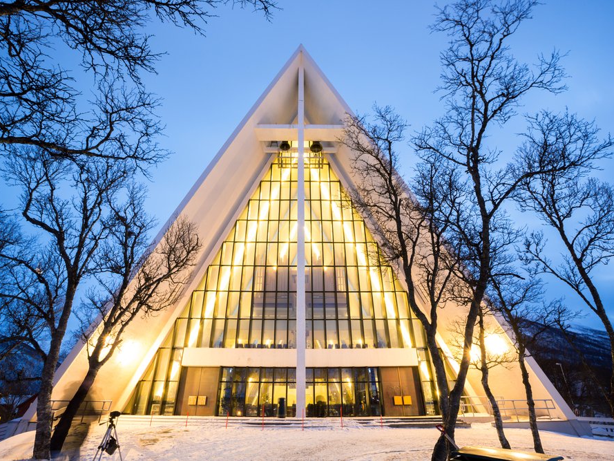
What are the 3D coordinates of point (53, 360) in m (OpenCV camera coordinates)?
(-5.71, 2.91, 6.70)

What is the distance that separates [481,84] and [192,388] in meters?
19.4

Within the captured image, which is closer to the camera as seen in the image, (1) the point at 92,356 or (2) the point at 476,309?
(2) the point at 476,309

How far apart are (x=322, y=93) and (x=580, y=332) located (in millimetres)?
81904

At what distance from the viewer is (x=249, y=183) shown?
24.9 meters

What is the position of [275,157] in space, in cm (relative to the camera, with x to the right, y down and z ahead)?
(-286, -654, 2674)

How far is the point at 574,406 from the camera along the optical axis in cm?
2604

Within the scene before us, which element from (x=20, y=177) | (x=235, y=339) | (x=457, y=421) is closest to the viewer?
(x=20, y=177)

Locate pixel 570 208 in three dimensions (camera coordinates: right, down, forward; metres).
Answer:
(6.50, -0.55, 7.54)

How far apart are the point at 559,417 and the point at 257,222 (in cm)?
2016

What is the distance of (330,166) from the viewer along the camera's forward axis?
2667 centimetres

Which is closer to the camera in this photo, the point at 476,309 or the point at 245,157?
the point at 476,309

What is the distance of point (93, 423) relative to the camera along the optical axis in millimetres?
11418

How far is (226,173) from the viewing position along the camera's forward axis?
19426mm

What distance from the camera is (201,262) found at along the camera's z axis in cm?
2090

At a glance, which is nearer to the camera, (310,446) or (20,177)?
(20,177)

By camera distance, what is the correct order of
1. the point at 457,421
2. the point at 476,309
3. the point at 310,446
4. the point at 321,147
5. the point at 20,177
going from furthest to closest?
the point at 321,147, the point at 457,421, the point at 310,446, the point at 20,177, the point at 476,309

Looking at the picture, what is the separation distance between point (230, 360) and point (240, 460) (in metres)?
10.7

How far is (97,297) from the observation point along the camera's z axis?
13.5 m

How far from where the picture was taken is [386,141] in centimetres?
814

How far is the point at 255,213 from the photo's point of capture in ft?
79.9

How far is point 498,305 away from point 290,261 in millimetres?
13599

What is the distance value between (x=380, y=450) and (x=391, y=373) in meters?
10.5
